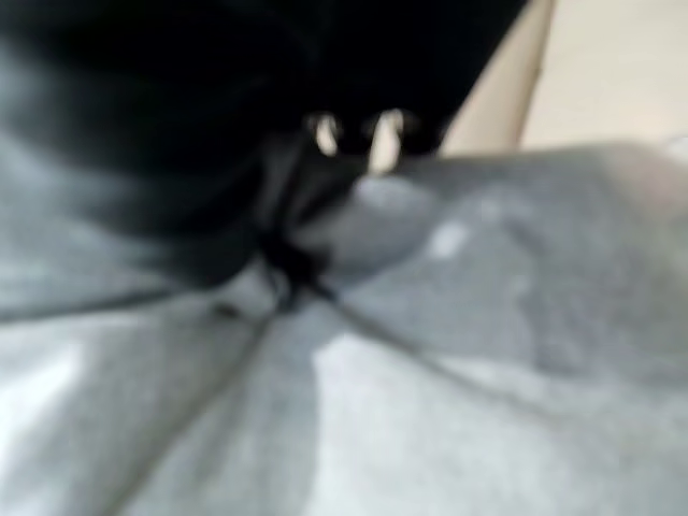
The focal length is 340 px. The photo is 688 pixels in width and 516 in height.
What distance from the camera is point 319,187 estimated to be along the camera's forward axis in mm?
94

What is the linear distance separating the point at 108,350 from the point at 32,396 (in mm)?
16

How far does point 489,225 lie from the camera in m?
0.094

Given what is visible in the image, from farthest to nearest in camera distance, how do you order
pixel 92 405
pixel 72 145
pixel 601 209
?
pixel 601 209 > pixel 92 405 > pixel 72 145

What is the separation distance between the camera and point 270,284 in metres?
0.093

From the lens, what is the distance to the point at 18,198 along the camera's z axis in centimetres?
6.4

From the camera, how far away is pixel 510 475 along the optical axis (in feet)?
0.218

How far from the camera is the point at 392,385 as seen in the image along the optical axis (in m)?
0.079

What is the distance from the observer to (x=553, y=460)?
66 millimetres

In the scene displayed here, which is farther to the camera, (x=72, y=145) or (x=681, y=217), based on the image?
(x=681, y=217)

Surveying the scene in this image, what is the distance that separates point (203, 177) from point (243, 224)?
1.7 cm

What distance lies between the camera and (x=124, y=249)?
0.068 m

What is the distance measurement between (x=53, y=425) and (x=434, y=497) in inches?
3.05

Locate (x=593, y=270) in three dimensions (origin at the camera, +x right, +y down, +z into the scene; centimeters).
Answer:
(6.9, -0.1, 8.8)

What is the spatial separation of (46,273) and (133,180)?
40mm

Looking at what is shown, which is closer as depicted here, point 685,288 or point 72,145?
point 72,145

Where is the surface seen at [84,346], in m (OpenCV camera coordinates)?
(-0.055, 0.016, 0.077)
